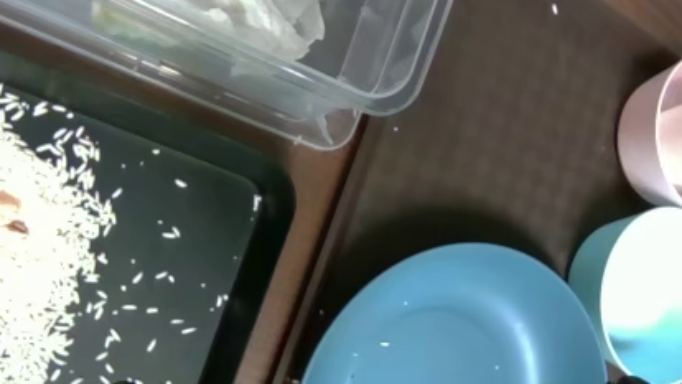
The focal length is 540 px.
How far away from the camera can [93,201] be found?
0.275 m

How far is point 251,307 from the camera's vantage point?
11.40 inches

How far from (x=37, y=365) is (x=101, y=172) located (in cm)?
9.8

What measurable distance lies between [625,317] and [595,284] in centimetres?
6.6

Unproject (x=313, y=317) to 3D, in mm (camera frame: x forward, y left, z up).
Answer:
(306, 15, -72)

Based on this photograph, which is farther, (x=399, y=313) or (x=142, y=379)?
(x=399, y=313)

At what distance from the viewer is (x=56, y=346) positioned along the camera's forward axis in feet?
0.869

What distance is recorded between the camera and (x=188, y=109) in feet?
0.961

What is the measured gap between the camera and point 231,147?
294mm

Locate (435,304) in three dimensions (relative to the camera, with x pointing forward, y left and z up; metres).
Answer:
(0.326, -0.059, -0.070)

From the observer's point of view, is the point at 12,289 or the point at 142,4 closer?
the point at 142,4

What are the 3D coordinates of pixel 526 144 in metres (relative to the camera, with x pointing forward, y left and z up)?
(0.366, -0.129, 0.033)

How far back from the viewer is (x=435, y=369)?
0.325 metres

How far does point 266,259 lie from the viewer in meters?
0.295

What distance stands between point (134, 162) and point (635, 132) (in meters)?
0.332

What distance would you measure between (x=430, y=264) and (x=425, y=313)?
0.036 metres

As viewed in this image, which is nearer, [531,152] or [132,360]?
[132,360]

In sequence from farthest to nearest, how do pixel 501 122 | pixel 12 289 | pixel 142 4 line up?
pixel 501 122 → pixel 12 289 → pixel 142 4

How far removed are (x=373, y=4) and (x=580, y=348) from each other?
9.72 inches

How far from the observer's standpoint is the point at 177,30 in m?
0.248

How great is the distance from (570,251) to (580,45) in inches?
5.92

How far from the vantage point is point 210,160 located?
296 millimetres

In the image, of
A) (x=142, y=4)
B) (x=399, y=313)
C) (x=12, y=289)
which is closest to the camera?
(x=142, y=4)
